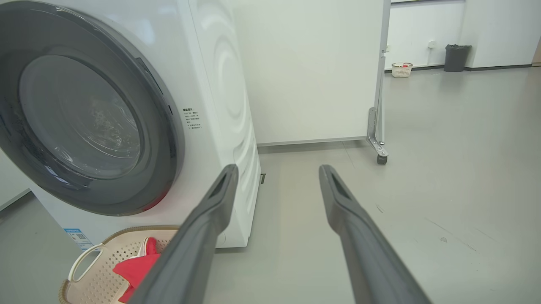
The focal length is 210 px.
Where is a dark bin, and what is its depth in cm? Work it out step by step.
Location: (457, 58)
Edge pixels: (445, 57), (466, 59)
Apparent size = √((466 - 445)² + (59 - 57)²) = 21 px
Real size ≈ 26.3 cm
Depth = focal length × real size / apparent size = 210 × 26.3 / 21 = 263.0 cm
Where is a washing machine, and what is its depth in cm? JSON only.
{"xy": [219, 84], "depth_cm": 51.7}
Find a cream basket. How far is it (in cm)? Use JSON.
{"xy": [97, 266], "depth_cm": 54.4}
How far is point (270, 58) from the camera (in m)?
0.943
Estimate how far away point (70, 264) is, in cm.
70.5
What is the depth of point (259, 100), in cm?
104.1
